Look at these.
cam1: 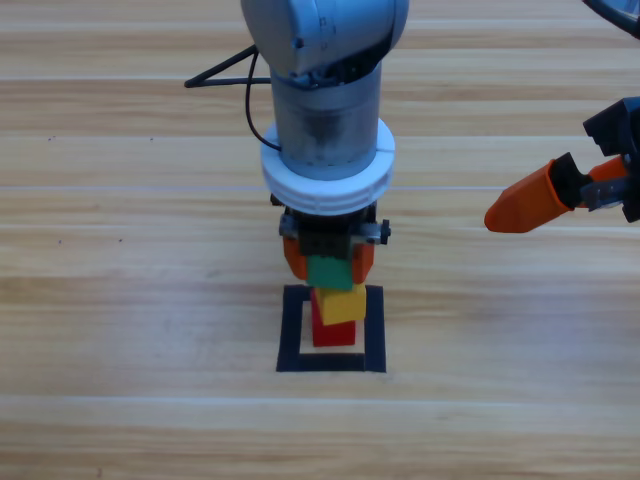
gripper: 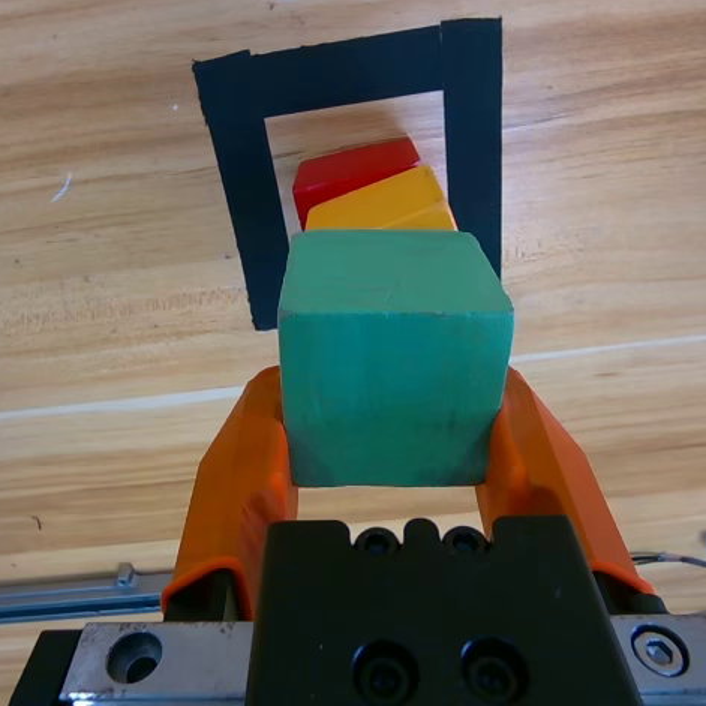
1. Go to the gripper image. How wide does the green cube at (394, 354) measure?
39 mm
